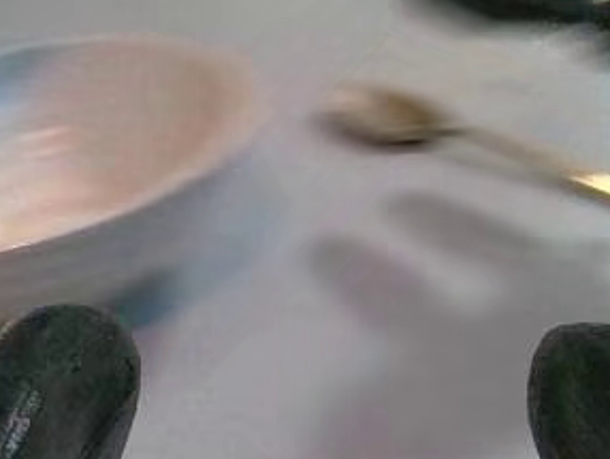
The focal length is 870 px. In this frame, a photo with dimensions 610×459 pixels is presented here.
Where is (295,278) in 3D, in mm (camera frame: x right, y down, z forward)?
(-4, 18, 311)

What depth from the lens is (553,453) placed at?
0.100m

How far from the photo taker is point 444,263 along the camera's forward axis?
1.027ft

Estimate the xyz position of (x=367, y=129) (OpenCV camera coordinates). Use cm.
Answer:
(2.8, -4.5, 39.7)

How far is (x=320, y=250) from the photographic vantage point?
324 mm

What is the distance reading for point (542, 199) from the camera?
342 millimetres

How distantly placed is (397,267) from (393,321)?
0.096 ft

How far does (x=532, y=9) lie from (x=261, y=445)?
139 millimetres

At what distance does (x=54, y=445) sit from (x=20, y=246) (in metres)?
0.161

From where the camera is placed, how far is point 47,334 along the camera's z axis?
8.5 centimetres

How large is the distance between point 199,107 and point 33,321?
0.769ft

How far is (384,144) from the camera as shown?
387 millimetres

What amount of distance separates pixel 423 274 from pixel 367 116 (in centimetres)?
12.1

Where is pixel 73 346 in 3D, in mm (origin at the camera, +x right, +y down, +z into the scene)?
(-23, 12, 85)

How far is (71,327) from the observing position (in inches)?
3.48

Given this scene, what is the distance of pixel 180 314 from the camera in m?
0.297

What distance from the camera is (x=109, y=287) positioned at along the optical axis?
26.4 centimetres
